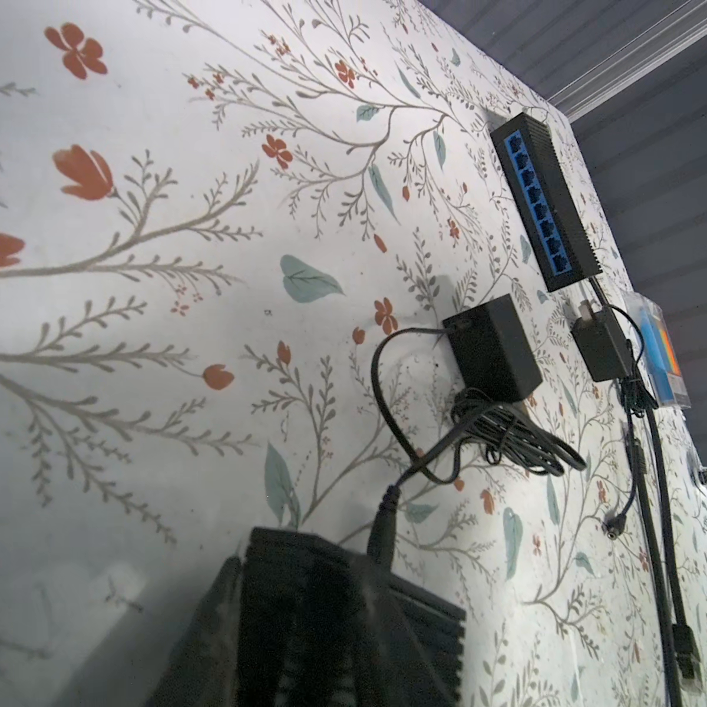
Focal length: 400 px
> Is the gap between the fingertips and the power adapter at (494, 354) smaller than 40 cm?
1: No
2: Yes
2
